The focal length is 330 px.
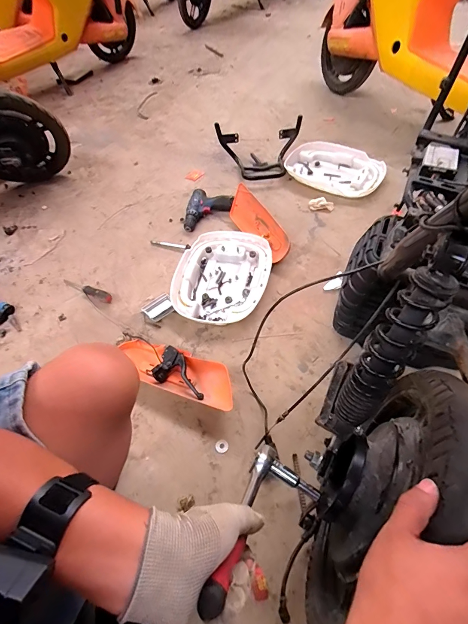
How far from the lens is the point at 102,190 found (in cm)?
132.9

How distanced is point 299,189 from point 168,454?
104.1cm

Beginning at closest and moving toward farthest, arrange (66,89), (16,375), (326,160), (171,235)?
1. (16,375)
2. (171,235)
3. (326,160)
4. (66,89)

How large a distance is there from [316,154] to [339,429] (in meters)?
1.264

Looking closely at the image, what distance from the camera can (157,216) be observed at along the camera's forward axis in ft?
4.021

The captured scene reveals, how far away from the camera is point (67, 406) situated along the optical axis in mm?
331

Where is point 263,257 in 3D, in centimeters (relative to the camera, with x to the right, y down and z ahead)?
(9.4, -17.2, 103.3)

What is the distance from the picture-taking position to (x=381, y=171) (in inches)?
50.73

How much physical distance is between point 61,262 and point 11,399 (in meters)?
0.872

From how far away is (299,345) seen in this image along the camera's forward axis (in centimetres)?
86.4

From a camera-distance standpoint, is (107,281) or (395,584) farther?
(107,281)

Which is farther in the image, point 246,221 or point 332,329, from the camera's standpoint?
point 246,221

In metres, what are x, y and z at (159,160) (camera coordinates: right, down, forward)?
(-0.318, -0.646, 1.403)

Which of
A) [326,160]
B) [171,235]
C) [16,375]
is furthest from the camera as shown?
[326,160]

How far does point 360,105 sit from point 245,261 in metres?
1.434

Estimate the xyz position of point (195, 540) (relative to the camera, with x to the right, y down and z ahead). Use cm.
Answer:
(-3.1, 18.2, 26.1)

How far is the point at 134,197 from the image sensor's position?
1.294 metres

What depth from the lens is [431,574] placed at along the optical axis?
0.827 feet

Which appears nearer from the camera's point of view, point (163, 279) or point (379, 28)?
point (163, 279)

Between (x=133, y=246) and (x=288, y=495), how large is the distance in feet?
2.882

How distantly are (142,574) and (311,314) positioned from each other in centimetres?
76.8

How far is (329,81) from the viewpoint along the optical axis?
1879 millimetres

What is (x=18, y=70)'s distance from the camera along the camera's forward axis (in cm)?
154.3
